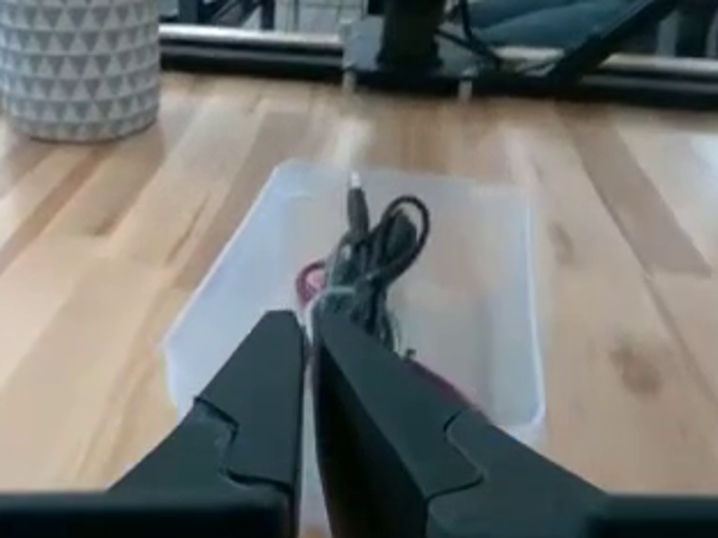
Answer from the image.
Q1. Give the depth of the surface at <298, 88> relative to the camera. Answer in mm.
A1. 693mm.

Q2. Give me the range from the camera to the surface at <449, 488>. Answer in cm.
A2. Estimated at 6.3cm.

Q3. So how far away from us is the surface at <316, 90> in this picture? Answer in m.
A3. Maybe 0.690m.

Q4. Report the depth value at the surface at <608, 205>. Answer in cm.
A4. Roughly 53.2cm.

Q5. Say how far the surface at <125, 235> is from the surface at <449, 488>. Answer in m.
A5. That's roughly 0.408m.

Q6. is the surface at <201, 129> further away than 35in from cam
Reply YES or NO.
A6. NO

